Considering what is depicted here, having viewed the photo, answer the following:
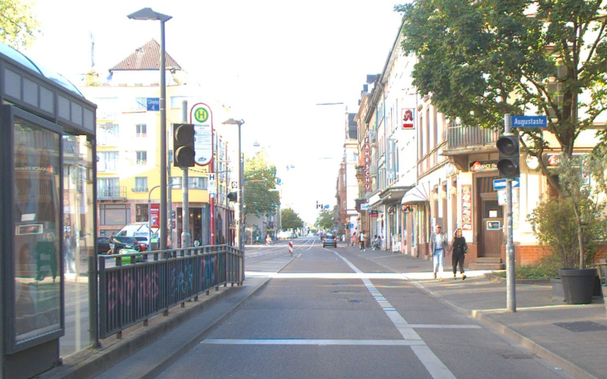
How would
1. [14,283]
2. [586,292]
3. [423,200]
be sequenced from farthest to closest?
[423,200]
[586,292]
[14,283]

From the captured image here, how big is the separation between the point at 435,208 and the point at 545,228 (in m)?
21.3

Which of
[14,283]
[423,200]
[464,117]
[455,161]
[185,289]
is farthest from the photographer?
[423,200]

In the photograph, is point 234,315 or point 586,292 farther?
point 586,292

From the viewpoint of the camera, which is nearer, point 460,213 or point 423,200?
point 460,213

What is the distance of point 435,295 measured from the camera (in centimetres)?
2063

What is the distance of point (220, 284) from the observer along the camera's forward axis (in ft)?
65.9

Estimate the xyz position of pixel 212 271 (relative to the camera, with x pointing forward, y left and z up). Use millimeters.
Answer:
(17678, 1882, -1625)

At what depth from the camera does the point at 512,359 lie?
996cm

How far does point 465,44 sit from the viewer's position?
876 inches

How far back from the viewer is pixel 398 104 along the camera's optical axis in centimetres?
5762

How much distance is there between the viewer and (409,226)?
5235 cm

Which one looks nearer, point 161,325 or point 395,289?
point 161,325

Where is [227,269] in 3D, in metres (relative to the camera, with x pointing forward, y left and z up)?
(19.91, 1.78, -1.80)

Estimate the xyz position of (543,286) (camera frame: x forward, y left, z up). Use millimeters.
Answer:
(22008, -6362, -2453)

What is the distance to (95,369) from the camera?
8233 millimetres

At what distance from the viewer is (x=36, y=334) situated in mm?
7160

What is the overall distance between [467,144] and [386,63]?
32.7 meters

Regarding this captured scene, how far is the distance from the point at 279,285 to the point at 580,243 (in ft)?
31.3

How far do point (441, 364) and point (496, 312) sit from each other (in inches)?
225

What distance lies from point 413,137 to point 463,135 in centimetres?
1794

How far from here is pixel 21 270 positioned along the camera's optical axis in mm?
6811

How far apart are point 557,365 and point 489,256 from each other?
21.8 metres
